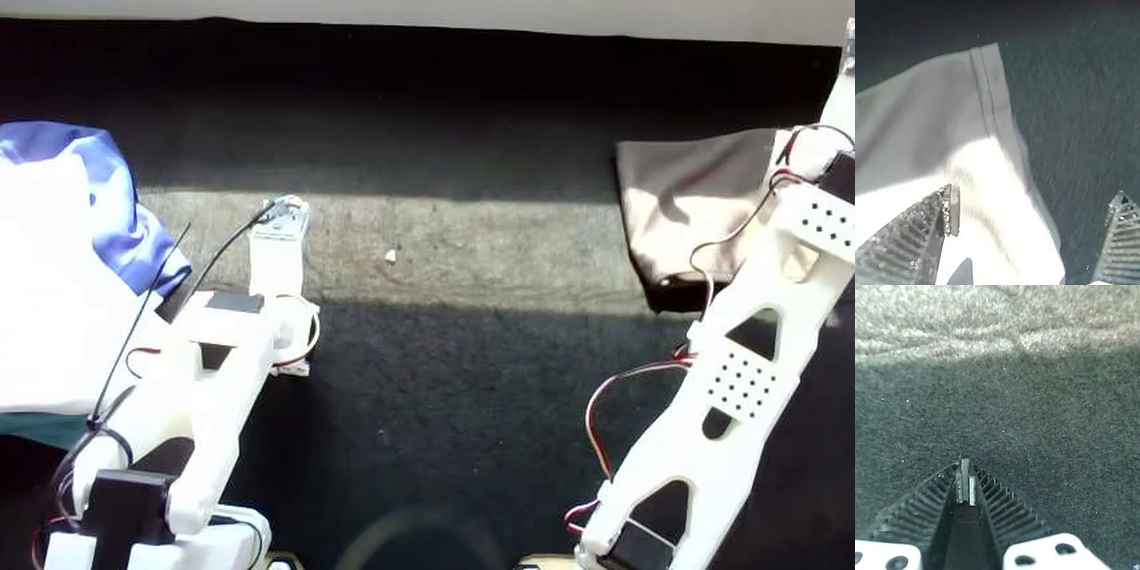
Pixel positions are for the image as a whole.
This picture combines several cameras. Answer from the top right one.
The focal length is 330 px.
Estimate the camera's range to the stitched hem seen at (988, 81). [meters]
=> 0.260 meters
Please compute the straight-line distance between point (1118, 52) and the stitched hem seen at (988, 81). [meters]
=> 0.117 meters
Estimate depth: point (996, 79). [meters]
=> 0.262 meters
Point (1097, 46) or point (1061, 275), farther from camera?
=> point (1097, 46)
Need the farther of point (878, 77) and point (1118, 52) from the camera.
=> point (1118, 52)
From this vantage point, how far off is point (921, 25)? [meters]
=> 0.263 meters
